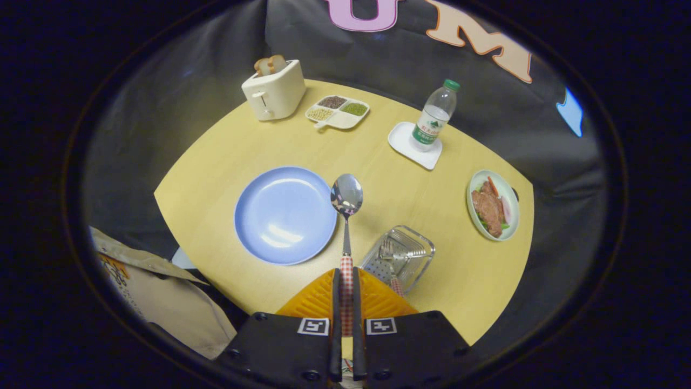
The blue plate at (x=285, y=214) is less than 15 centimeters from camera, true? Return a boolean.
Answer: false
Find the depth of the metal spoon at (x=346, y=195).
Answer: roughly 20.0 centimeters
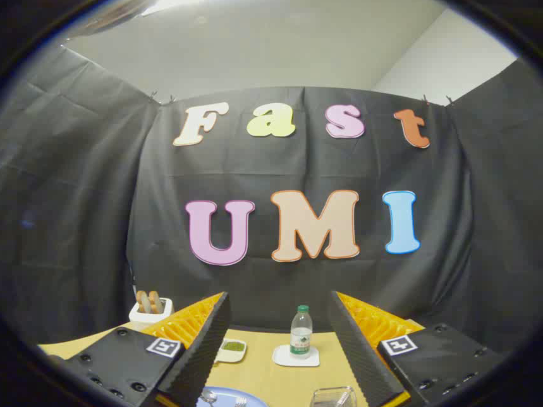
The white coaster at (x=296, y=356) is less than 90 centimeters from camera, true? Return a boolean.
Answer: true
Find the depth of the plastic bottle at (x=301, y=331).
Answer: roughly 45.5 centimeters
